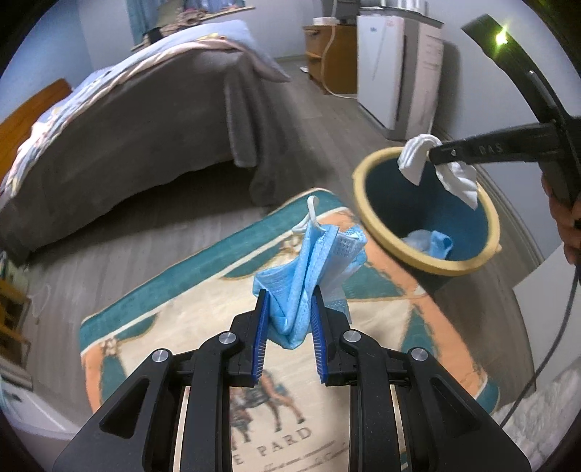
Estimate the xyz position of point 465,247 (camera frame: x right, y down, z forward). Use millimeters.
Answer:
(330, 15, 328)

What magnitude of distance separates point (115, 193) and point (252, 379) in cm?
81.5

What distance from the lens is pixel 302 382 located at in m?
0.202

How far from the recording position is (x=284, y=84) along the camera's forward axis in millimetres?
1453

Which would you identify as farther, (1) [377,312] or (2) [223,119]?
(2) [223,119]

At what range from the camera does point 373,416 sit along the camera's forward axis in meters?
0.040

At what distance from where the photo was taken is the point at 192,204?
28.24 inches

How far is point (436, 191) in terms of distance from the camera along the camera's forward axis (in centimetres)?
38.0

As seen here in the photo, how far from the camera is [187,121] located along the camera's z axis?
0.470 metres

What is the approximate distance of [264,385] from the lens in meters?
0.204

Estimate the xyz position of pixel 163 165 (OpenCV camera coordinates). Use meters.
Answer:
(-0.371, -0.218, 0.549)

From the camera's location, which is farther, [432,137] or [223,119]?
[223,119]

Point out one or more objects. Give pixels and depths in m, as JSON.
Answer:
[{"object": "crumpled blue face mask", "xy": [309, 261], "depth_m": 0.122}]

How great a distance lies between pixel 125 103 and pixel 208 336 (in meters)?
0.613

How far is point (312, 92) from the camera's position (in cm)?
127.2

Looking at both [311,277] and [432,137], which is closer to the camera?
[311,277]

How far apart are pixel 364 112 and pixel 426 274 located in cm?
103.2

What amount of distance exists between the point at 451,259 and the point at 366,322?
29.8 centimetres
